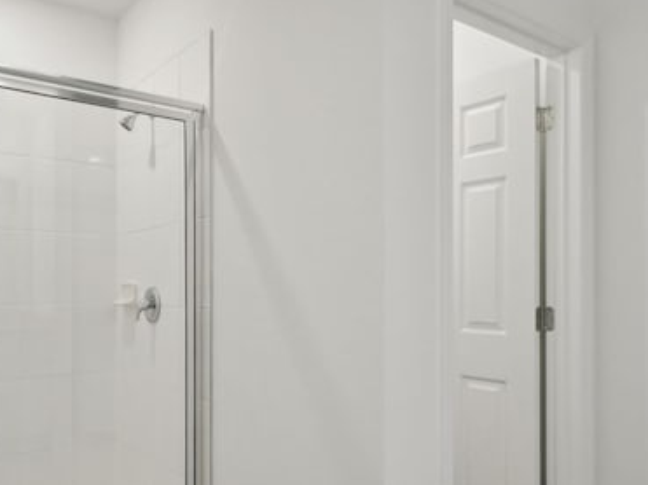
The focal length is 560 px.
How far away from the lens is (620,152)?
2075 mm

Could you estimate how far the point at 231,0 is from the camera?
2.06 meters

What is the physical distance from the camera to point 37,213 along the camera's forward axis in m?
1.73

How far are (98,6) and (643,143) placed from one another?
2.37 metres

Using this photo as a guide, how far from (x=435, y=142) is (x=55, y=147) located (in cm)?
120

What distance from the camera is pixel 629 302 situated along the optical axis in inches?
79.3

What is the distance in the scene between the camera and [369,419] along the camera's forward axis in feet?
4.74

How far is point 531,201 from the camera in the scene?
7.08 feet

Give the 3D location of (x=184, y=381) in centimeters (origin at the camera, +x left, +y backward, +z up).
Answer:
(52, -201, -52)

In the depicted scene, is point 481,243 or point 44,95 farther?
point 481,243

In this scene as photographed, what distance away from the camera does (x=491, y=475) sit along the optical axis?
2200 millimetres

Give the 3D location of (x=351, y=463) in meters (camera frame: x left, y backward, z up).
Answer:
(-0.07, -1.48, -0.59)

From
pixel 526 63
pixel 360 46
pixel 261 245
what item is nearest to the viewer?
pixel 360 46

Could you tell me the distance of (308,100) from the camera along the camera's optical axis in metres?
1.70

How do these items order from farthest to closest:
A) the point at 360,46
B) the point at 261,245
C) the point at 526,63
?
the point at 526,63 → the point at 261,245 → the point at 360,46

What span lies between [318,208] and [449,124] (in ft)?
1.34

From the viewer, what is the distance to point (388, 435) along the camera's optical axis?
142 cm

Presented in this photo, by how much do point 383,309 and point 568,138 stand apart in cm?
108

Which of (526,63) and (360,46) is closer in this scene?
(360,46)

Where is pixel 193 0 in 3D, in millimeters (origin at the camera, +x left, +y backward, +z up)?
(534, -2286, 963)

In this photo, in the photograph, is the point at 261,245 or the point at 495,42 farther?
the point at 495,42

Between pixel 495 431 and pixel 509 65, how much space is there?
4.54 feet

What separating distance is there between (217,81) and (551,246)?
1.33 metres
